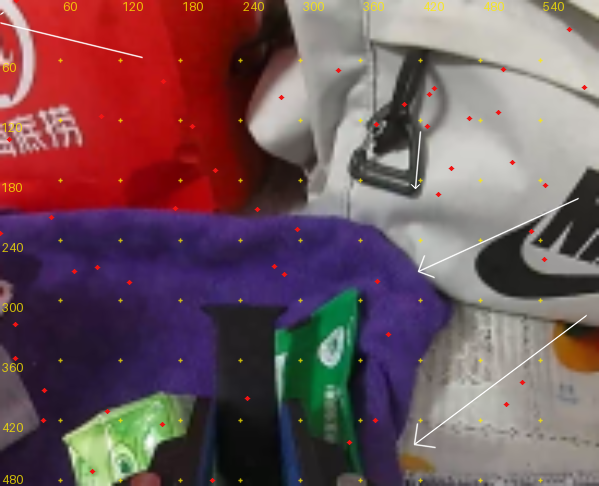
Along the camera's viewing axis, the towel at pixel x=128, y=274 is 20.9 cm out.
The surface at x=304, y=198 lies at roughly 26.0 cm from the camera.
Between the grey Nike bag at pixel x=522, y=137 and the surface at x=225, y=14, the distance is 15.8 cm.
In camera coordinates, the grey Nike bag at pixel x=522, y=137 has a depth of 13.0 cm.
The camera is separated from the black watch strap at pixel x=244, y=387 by 11.4 cm.
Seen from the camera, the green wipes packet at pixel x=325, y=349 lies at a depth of 15.2 cm.
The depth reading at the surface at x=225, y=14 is 18.3 cm.
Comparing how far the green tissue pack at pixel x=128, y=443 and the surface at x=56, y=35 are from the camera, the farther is the surface at x=56, y=35.
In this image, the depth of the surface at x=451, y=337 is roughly 18.4 cm.
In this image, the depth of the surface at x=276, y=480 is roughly 9.5 cm.
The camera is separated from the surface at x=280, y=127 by 19.2 cm.
